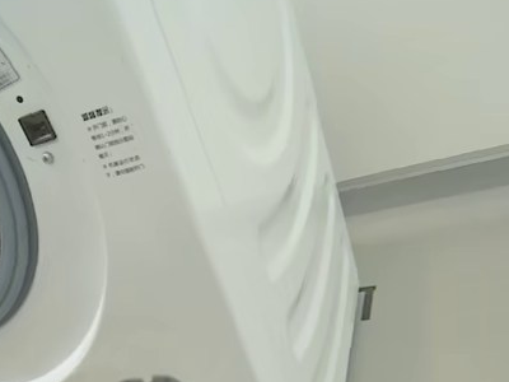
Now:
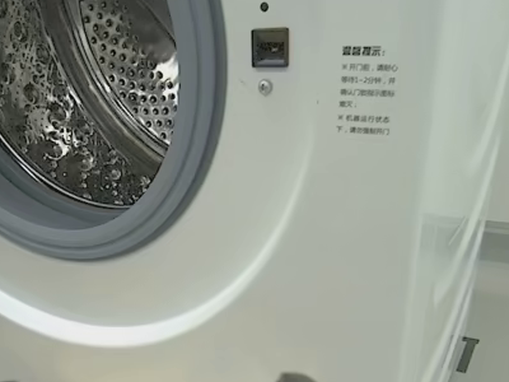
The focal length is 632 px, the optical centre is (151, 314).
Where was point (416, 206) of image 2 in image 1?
[191, 215]
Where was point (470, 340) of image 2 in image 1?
[367, 289]
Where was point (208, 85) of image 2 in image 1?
[6, 169]
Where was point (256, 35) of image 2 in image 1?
[22, 121]
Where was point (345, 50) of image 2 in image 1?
[84, 116]
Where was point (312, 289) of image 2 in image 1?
[151, 303]
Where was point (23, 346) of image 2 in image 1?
out of view
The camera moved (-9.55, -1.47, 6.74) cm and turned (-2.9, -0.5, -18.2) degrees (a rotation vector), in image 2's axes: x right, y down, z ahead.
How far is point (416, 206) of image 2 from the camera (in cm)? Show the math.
Match in image 1: (191, 215)
Lens distortion: small
Corrected for the turn = (191, 215) rotated by (2.9, 0.5, 18.2) degrees = (231, 201)
Shift in x = 231 - 416 = -185 px
Pixels from centre = 231 - 151 = 80 px
Depth = (focal length * move right - pixels from centre * move ahead) / shift = (632 * (-9.55) - 80 * 6.74) / (-185) = (-6035.6 - 539.2) / (-185) = -6574.8 / (-185) = 35.5 cm
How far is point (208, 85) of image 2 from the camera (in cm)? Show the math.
Match in image 1: (6, 169)
Lens distortion: small
Corrected for the turn = (6, 169) rotated by (2.9, 0.5, 18.2) degrees = (68, 98)
Shift in x = 68 - 208 = -140 px
Pixels from centre = 68 - 151 = -83 px
Depth = (focal length * move right - pixels from centre * move ahead) / shift = (632 * (-9.55) - (-83) * 6.74) / (-140) = (-6035.6 - (-559.42)) / (-140) = -5476.18 / (-140) = 39.1 cm
